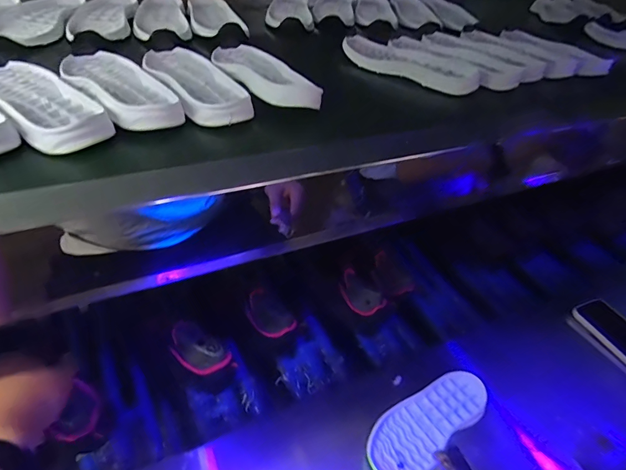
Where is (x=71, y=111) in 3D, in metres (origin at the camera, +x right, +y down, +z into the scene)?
(-0.227, -0.115, 0.364)

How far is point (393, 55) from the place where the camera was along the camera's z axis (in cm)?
64.1

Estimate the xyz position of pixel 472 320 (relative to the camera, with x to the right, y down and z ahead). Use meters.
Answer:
(0.306, 0.165, 0.790)

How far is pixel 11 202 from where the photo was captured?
0.290m

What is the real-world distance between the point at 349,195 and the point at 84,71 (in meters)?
0.575

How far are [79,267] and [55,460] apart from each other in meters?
0.583

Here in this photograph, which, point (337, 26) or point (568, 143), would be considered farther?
point (568, 143)

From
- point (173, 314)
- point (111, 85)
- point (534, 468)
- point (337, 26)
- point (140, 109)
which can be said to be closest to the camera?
point (140, 109)

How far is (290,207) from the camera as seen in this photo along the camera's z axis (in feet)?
2.393

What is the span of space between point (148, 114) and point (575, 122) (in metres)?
0.800

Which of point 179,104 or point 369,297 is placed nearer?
point 179,104

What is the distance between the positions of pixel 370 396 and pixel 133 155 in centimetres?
53.3

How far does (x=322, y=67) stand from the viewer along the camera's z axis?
755 mm

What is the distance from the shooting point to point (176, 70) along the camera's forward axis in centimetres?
48.9

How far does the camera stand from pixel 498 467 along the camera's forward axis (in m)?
1.100

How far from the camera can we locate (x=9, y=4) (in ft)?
1.934

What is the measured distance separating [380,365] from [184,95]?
503mm

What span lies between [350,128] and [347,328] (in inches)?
14.57

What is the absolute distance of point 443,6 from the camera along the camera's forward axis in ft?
2.989

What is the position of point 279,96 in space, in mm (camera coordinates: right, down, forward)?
(-36, -148, 429)

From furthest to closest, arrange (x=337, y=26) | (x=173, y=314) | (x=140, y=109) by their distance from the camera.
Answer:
(x=337, y=26), (x=173, y=314), (x=140, y=109)

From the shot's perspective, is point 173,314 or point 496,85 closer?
point 496,85

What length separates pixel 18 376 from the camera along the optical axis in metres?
0.378
